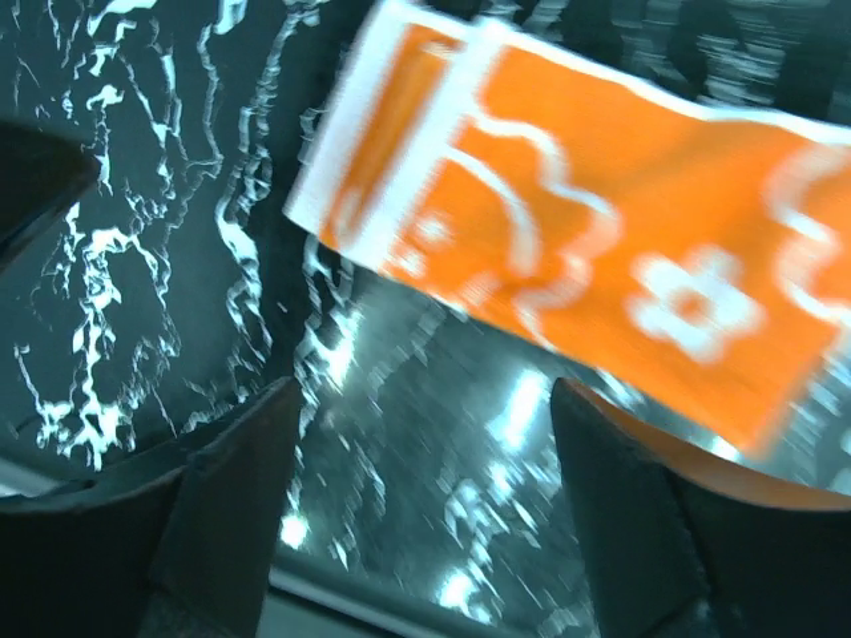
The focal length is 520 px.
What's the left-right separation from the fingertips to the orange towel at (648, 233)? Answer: 99 millimeters right to line up with the orange towel at (648, 233).
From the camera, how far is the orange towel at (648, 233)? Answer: The orange towel at (648, 233) sits about 232 millimeters away.
